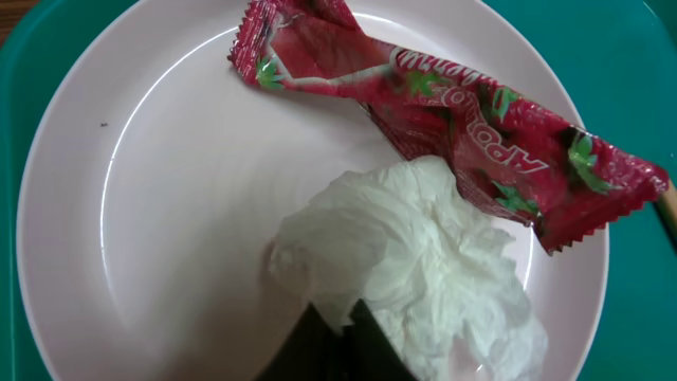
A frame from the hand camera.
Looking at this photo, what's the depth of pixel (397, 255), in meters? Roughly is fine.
0.10 m, roughly.
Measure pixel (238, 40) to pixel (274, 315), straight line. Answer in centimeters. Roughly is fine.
Around 10 cm, point to point.
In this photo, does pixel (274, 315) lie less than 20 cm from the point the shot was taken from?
Yep
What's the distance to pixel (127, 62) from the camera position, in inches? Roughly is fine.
I'd say 5 in.
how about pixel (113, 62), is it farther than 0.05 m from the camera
Yep
